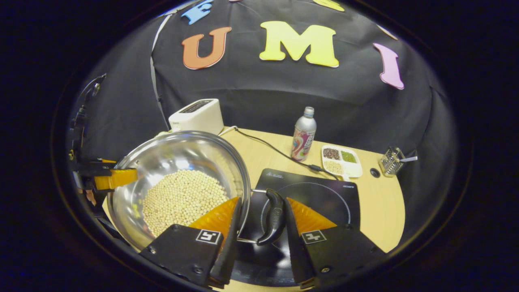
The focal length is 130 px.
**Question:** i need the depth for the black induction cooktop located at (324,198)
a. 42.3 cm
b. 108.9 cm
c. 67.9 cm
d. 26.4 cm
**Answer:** d

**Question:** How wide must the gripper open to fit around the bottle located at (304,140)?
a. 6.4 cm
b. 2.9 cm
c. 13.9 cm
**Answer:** a

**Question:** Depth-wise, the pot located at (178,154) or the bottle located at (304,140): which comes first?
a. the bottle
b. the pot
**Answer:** b

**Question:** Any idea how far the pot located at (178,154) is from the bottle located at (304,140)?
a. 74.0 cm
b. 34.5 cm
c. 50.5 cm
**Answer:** b

